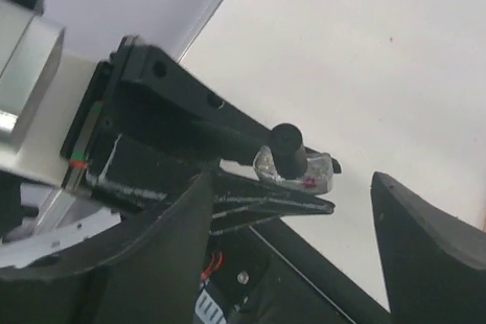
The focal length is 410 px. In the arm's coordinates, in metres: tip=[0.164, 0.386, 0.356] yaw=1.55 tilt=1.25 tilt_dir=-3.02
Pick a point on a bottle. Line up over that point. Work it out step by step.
Bottle: pixel (283, 163)
Spot straight below the gripper: (420, 245)
Offset right in the picture: about -0.015 m
Offset up in the picture: about 0.016 m
Picture right, in the arm's axes = (cos(yaw), sin(yaw)) = (cos(1.55), sin(1.55)) = (0.021, 1.000)
Picture up, in the arm's axes = (-sin(yaw), cos(yaw)) = (-1.000, 0.021)
Move = offset right * picture right + offset up * picture up = -0.015 * (0.021, 1.000) + 0.016 * (-1.000, 0.021) = (-0.016, -0.015) m
Target = tip + move = (0.164, 0.386) + (-0.016, -0.015) = (0.148, 0.371) m
Distance to move = sqrt((-0.016)^2 + (-0.015)^2) = 0.022 m
Already lined up (within 0.02 m)? 0.022 >= 0.02, so no
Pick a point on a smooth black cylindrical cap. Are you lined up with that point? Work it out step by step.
Smooth black cylindrical cap: pixel (285, 139)
Spot straight below the gripper: (420, 245)
Offset right in the picture: about -0.009 m
Offset up in the picture: about 0.023 m
Picture right, in the arm's axes = (cos(yaw), sin(yaw)) = (cos(1.55), sin(1.55)) = (0.021, 1.000)
Picture up, in the arm's axes = (-sin(yaw), cos(yaw)) = (-1.000, 0.021)
Move = offset right * picture right + offset up * picture up = -0.009 * (0.021, 1.000) + 0.023 * (-1.000, 0.021) = (-0.023, -0.009) m
Target = tip + move = (0.164, 0.386) + (-0.023, -0.009) = (0.141, 0.377) m
Distance to move = sqrt((-0.023)^2 + (-0.009)^2) = 0.025 m
Lined up (within 0.02 m)? 0.025 >= 0.02, so no
